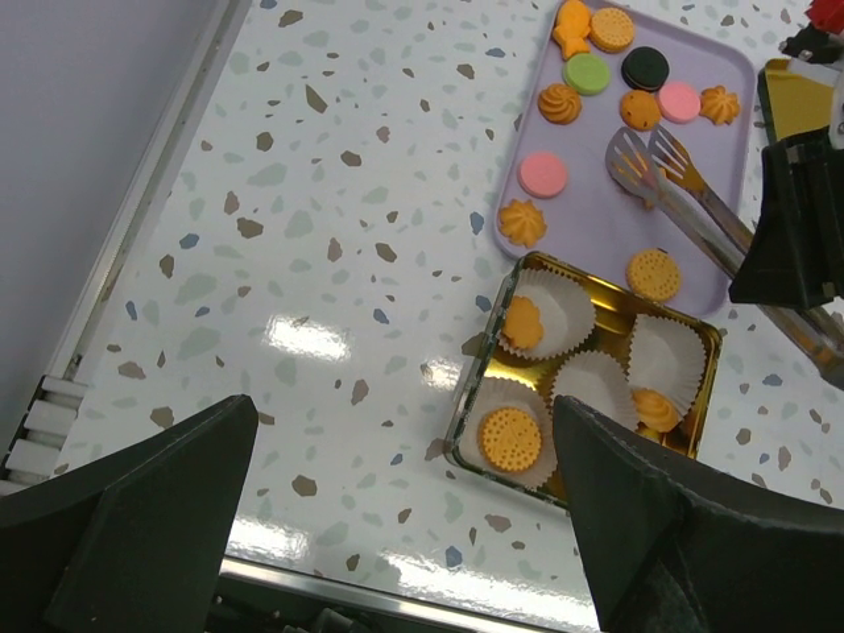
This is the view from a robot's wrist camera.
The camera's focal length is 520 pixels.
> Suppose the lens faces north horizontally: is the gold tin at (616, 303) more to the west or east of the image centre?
east
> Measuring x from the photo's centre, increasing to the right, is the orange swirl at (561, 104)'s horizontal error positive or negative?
positive
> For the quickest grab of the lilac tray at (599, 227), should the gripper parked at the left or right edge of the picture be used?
right
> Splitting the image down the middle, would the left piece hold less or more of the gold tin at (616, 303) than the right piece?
less
